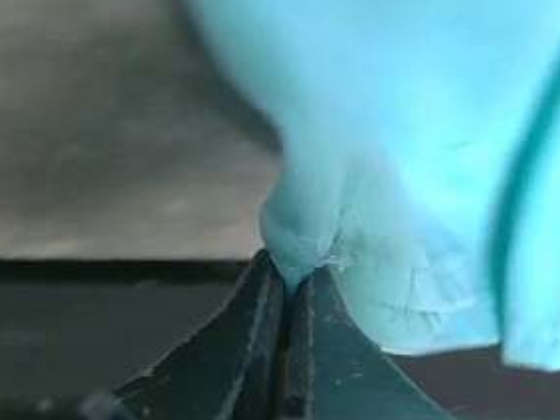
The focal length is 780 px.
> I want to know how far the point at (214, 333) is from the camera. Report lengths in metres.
0.102
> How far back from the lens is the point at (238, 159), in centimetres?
19.4
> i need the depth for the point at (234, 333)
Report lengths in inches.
4.0
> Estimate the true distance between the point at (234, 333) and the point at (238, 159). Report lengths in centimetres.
9.6
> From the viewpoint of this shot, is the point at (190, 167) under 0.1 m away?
No.
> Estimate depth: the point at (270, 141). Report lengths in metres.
0.195
